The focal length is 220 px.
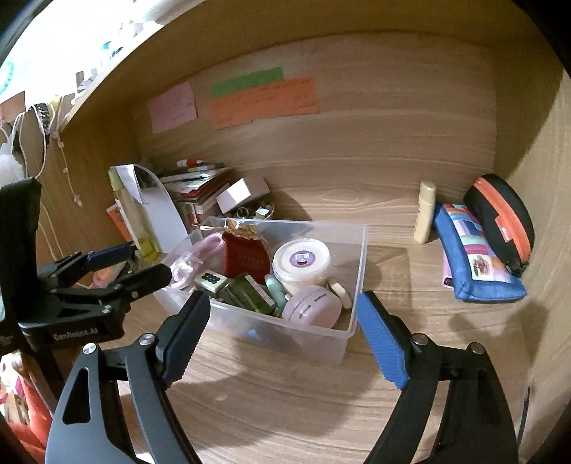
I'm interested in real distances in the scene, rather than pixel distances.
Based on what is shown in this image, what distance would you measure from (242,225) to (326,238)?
0.116 meters

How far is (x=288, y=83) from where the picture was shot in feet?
0.961

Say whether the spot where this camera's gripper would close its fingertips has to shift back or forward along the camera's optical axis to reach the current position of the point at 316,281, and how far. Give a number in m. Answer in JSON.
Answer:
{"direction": "forward", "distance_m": 0.097}

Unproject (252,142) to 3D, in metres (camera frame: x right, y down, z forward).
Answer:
(-0.056, -0.173, 0.376)

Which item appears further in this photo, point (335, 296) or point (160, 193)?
point (160, 193)

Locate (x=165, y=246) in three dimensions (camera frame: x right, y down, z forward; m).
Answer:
(-0.251, 0.020, 0.426)

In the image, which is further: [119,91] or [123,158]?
[123,158]

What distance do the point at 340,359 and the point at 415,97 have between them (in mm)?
367

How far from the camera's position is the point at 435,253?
294 mm

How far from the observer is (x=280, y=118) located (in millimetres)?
334

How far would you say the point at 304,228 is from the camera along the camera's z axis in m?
0.299

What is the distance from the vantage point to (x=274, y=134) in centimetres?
35.5

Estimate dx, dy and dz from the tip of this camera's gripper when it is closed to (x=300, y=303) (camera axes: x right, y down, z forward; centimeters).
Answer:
(1.6, 2.5, 7.0)

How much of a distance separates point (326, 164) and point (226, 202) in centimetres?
18.4

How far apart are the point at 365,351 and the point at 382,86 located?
1.171 feet

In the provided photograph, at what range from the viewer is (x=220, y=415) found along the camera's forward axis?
162 mm

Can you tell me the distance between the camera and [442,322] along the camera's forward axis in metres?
0.199

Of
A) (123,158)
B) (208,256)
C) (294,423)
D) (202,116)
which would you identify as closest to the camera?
(294,423)

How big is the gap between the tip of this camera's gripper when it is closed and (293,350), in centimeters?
11.5

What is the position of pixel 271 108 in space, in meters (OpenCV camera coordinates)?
(-0.019, -0.217, 0.327)

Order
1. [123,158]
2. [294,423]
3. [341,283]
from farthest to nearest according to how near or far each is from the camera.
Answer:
[123,158], [341,283], [294,423]

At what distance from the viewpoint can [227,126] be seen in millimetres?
369

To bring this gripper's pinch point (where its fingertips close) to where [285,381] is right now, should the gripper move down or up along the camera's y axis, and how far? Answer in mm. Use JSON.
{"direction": "down", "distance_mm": 111}

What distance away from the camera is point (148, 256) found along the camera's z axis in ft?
1.381

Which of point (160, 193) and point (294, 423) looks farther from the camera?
point (160, 193)

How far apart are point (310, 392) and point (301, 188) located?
328 mm

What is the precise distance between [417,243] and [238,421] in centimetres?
36.0
